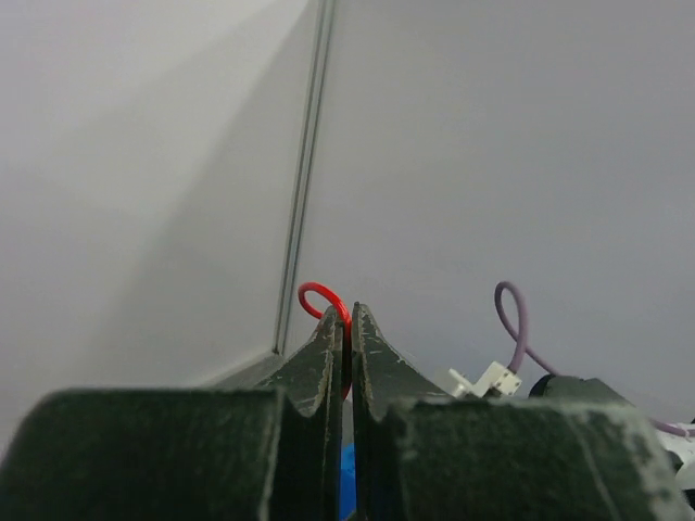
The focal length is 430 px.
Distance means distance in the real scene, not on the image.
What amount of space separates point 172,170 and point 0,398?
0.445 metres

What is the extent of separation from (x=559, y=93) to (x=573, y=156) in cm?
10.6

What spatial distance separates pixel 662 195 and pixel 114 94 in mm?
843

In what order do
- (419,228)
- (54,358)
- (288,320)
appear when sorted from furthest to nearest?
(288,320)
(419,228)
(54,358)

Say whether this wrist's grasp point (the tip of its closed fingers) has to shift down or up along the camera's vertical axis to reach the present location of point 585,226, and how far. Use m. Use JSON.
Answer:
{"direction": "up", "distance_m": 0.078}

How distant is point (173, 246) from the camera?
2.658 ft

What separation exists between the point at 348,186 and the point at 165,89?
41.7 cm

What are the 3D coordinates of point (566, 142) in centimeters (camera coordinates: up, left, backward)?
(19.7, -35.2, -70.1)

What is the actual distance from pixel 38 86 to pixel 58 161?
0.329 feet

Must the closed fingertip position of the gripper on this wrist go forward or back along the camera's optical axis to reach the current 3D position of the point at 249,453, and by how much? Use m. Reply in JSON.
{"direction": "back", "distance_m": 0.110}

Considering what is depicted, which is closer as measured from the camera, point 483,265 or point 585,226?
point 585,226

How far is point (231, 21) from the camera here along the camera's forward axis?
750mm

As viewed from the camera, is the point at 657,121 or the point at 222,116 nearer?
the point at 657,121

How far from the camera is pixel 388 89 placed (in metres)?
0.868

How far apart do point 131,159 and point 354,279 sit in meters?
0.525

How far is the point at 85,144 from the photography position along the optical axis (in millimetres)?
627

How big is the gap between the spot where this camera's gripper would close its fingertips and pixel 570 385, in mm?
269

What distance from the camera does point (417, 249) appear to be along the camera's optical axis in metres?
0.895

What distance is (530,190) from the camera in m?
0.747

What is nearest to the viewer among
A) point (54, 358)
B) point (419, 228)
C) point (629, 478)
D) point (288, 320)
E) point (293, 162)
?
point (629, 478)

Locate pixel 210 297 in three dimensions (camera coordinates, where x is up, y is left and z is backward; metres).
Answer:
(-0.079, 0.315, -0.928)

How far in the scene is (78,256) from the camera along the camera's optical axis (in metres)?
0.675

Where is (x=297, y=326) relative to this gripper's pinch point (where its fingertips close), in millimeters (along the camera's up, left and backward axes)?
(-153, 151, -990)

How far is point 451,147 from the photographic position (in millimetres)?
815

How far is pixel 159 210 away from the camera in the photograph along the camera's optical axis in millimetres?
761

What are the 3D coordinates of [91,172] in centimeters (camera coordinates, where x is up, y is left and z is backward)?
(13.7, 40.3, -64.7)
